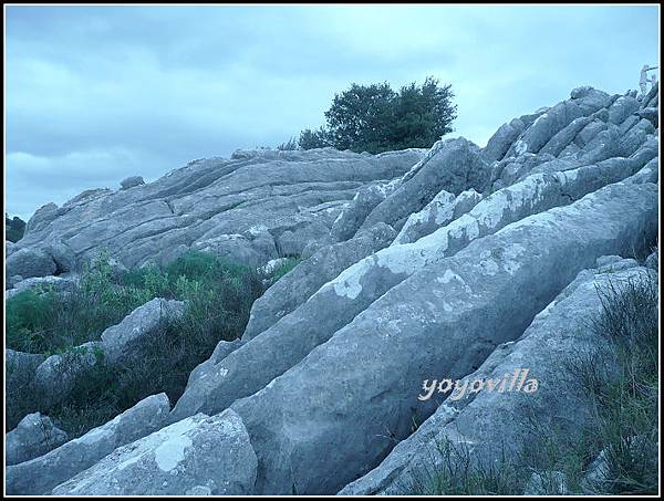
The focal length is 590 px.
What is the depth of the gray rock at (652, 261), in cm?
685.2
